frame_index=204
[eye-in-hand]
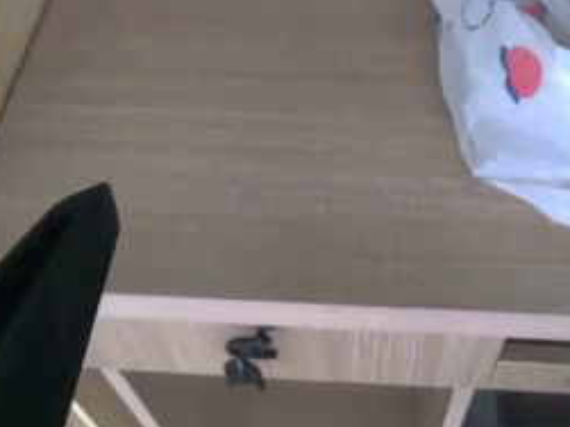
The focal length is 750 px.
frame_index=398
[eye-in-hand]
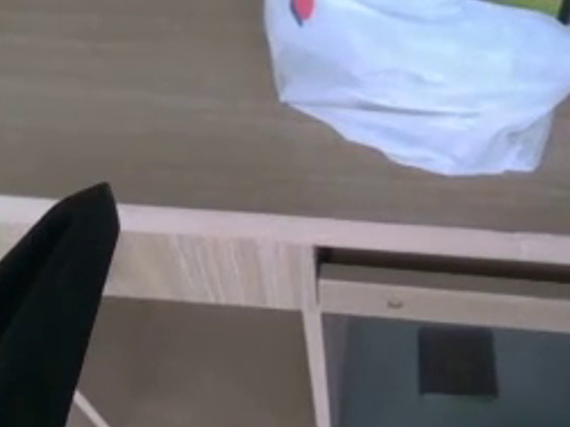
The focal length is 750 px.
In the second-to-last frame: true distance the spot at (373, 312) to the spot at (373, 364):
11.2 centimetres
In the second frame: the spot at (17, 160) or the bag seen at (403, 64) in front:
The bag seen at (403, 64)
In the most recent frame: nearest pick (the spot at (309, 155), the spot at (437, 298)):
The spot at (309, 155)
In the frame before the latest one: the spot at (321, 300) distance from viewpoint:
39.2 centimetres
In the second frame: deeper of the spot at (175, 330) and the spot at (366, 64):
The spot at (175, 330)
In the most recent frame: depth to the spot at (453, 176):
44.1 centimetres
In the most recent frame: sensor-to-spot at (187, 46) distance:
51.2 centimetres
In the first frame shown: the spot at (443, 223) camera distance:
41.6 centimetres
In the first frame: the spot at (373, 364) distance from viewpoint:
49.1 centimetres
